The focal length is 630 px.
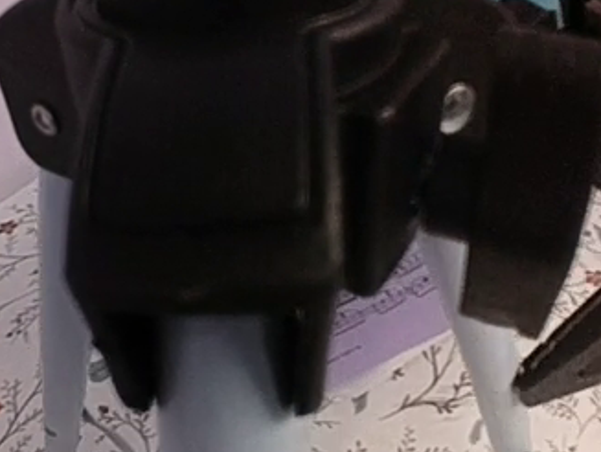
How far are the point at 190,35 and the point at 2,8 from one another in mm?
493

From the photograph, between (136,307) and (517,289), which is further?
(517,289)

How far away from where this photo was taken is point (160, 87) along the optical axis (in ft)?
0.14

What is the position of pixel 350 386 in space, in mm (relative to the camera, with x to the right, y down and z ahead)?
(31, 98, 375)

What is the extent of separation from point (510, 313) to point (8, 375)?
388 mm

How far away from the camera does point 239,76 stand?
43mm

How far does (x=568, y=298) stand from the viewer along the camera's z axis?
0.43 m

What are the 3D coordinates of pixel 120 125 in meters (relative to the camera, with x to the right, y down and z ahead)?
(-0.012, -0.007, 0.042)

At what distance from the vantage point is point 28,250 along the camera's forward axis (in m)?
0.46

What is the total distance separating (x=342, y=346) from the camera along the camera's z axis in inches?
15.57

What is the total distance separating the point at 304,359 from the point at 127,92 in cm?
2.3

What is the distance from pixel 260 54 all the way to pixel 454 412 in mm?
353

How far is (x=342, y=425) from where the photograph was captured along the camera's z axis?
0.36 metres

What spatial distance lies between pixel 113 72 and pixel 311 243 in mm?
20

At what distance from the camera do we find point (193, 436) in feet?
0.16

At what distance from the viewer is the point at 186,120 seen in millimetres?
42

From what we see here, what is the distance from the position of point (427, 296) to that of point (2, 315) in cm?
30.2

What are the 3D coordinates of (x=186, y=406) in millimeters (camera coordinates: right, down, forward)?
(-9, 14, 48)

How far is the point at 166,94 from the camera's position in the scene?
0.04 meters
